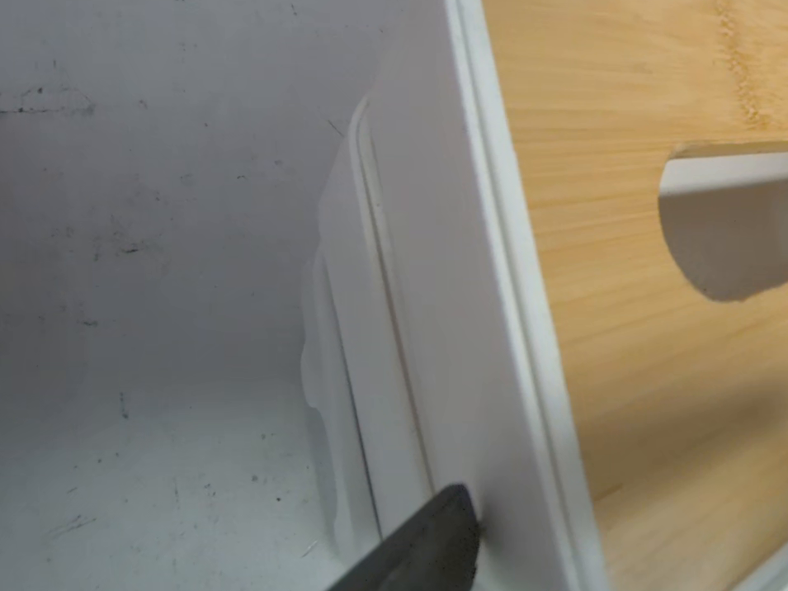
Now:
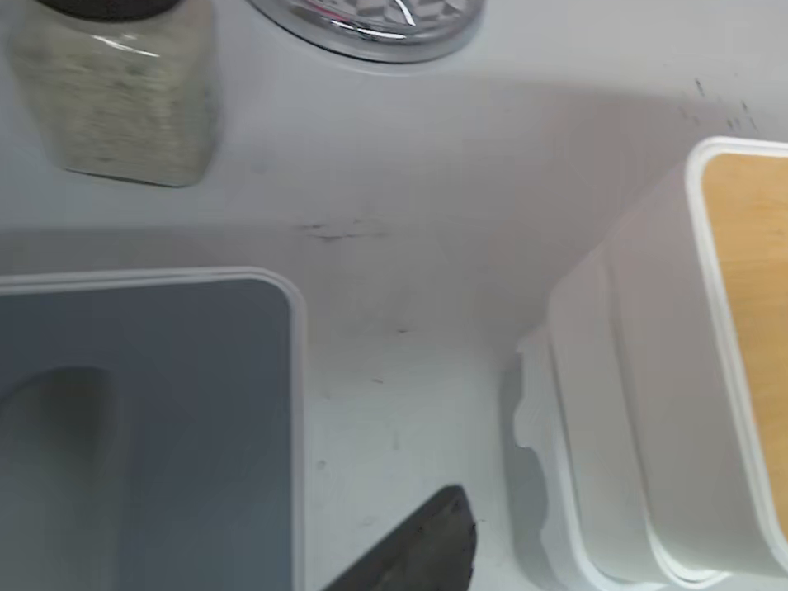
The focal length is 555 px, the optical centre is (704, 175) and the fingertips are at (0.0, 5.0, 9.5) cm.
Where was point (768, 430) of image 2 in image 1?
[609, 408]
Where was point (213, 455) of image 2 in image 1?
out of view
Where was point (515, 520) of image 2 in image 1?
[324, 494]
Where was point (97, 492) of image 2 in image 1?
out of view
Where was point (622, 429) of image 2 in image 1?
[405, 396]
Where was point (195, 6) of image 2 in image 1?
out of view
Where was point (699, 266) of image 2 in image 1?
[464, 116]
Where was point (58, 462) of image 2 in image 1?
out of view
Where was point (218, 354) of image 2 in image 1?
out of view
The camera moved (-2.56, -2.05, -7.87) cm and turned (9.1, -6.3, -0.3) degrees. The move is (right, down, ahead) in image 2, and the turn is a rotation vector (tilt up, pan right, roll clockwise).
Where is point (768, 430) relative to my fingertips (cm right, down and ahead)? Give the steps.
Match in image 1: (609, 408)
Lens distortion: small
Without the rotation = (609, 408) rotated by (-9.1, 6.3, 0.3) degrees = (664, 516)
Disparity in x = 664 − 768 = -104 px
Pixels from centre = 664 − 704 = -40 px
Depth = (focal length × move right − pixels from centre × move ahead) ÷ disparity = (555 × (-2.56) − (-40) × (-7.87)) ÷ (-104) = (-1420.8 − 314.8) ÷ (-104) = -1735.6 ÷ (-104) = 16.7 cm
Right of the camera ≈ 1.9 cm
Down from the camera ≈ 7.2 cm
From the fingertips = (right, down, depth) − fingertips = (1.9, 7.2, 16.7) − (0.0, 5.0, 9.5) = (1.9, 2.2, 7.2) cm
Is that point where the fingertips would close? no
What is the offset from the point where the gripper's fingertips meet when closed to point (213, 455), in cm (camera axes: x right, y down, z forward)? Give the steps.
Match in image 1: out of view, so can't triangulate
Estimated depth ≈ 19.5 cm
Right of the camera ≈ -17.4 cm
Down from the camera ≈ 9.2 cm
From the fingertips = (right, down, depth) − fingertips = (-17.4, 9.2, 19.5) − (0.0, 5.0, 9.5) = (-17.4, 4.2, 10.0) cm
Is that point where the fingertips would close? no
